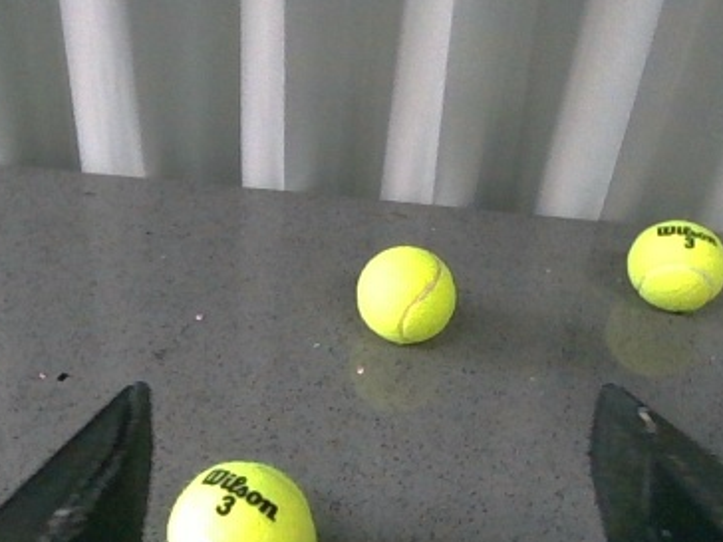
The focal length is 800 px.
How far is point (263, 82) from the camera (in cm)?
69.2
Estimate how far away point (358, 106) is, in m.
0.711
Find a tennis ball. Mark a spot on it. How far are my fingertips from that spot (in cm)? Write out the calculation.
Where the fingertips would meet: pixel (360, 417), depth: about 10.2 cm
Tennis ball: pixel (241, 525), depth: about 34.4 cm
Forward = object depth - fingertip depth = 34.4 - 10.2 = 24.2 cm
Right of the fingertips: about -3.1 cm
Down from the fingertips: about 9.8 cm
Total distance = sqrt(forward^2 + right^2 + down^2) = sqrt(24.2^2 + (-3.1)^2 + 9.8^2) = 26.3 cm
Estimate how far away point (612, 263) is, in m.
0.661
